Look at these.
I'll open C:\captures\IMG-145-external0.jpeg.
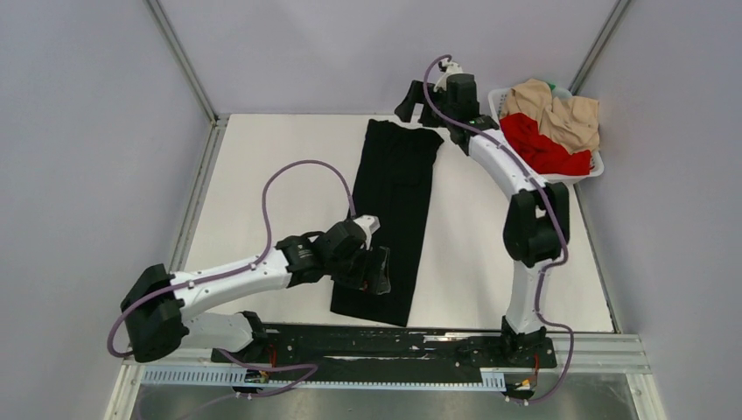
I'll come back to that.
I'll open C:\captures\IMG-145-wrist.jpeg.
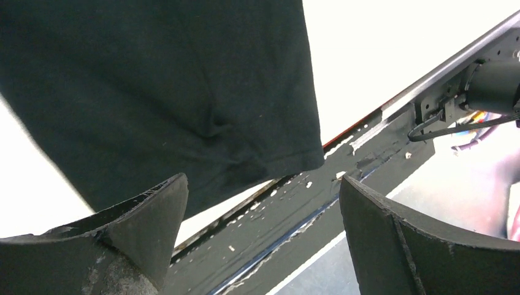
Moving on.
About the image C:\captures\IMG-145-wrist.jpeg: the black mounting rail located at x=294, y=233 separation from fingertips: 17.5 centimeters
